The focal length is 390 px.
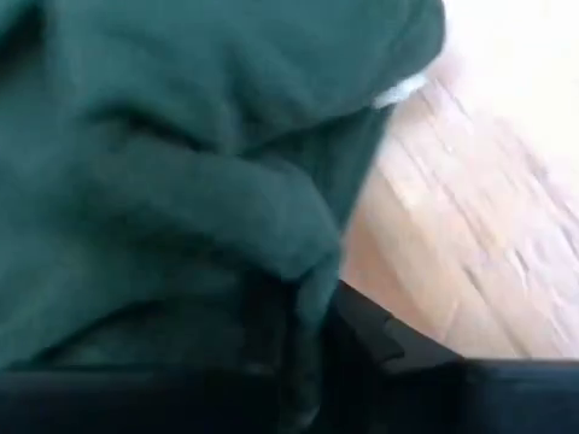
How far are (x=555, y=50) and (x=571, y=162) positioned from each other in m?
0.025

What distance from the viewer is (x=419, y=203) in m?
0.105

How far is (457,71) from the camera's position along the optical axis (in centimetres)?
9.7

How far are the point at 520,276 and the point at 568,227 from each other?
15 millimetres

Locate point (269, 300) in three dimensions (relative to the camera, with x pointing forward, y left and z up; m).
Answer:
(0.079, 0.004, -0.017)

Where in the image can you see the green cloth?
(117, 181)

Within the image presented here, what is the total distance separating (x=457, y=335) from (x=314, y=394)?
43 mm

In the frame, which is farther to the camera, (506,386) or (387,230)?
(387,230)

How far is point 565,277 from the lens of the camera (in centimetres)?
9.3

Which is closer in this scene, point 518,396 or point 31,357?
point 518,396

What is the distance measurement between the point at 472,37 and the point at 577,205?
0.045 m

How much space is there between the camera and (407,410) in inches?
1.95

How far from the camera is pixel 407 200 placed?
0.347 ft

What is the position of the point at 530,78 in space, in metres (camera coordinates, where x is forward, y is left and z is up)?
(0.092, -0.054, 0.031)

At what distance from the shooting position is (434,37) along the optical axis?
94 mm

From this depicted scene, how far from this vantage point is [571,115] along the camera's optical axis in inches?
3.52

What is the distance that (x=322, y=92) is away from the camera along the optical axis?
0.097 metres
